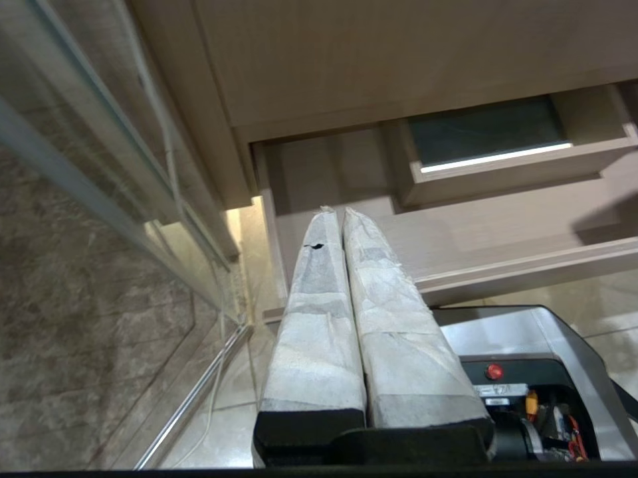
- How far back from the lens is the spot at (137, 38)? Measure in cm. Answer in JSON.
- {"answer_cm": 40.6}
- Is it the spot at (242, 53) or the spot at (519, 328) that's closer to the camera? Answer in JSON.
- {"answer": "spot at (242, 53)"}
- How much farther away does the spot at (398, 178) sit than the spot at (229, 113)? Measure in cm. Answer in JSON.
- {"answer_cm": 24.2}
